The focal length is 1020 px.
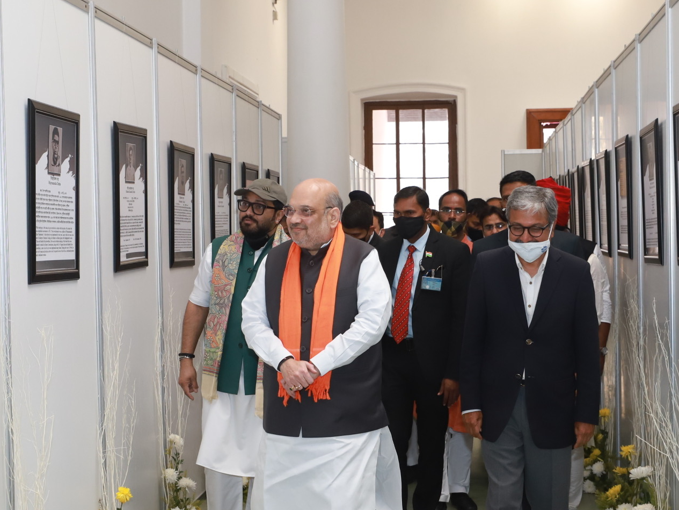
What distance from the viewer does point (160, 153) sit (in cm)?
494

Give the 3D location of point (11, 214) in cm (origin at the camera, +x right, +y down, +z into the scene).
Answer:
(-108, -13, 336)

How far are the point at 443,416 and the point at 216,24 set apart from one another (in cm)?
577

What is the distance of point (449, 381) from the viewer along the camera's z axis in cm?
462

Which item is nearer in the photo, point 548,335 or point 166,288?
point 548,335

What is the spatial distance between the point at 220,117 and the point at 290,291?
9.11 ft

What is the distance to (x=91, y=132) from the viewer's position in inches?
161

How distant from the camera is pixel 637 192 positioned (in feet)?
16.2

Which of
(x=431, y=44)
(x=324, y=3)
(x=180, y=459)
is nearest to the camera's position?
(x=180, y=459)

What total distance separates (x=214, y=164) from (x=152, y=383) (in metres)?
1.60

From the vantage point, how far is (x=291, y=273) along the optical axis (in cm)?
366

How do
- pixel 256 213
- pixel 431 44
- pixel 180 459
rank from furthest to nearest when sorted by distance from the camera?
pixel 431 44 → pixel 180 459 → pixel 256 213

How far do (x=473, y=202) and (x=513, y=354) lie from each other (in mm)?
4983

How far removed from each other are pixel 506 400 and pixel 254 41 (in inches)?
344

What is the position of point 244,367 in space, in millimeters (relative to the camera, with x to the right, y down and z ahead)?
(-391, 461, 4208)

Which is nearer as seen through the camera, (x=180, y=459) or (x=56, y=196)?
(x=56, y=196)

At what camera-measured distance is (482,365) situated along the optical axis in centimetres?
383

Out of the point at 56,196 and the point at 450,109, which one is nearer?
the point at 56,196

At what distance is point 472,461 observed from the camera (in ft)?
23.1

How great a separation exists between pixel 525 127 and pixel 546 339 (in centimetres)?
1340

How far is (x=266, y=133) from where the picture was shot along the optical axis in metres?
7.78

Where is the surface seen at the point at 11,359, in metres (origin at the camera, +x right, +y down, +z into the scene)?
(-1.07, 0.34, 3.35)

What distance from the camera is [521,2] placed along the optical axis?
16682mm
